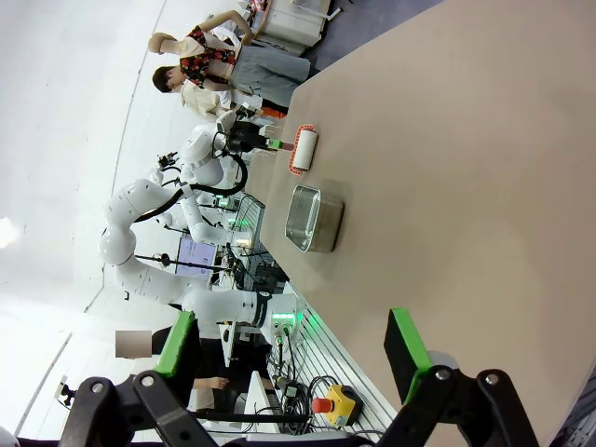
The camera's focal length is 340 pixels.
Depth comparison of the point at column 334, row 48 and the point at column 554, row 25: the farther is the point at column 334, row 48.
Depth comparison of the point at column 340, row 283 and the point at column 118, row 182: the farther is the point at column 118, row 182.
Depth comparison of the point at column 344, row 255 and the point at column 136, row 77: the farther is the point at column 136, row 77.
From the viewpoint of this photo, the point at column 412, row 287 is 42.1 cm away.
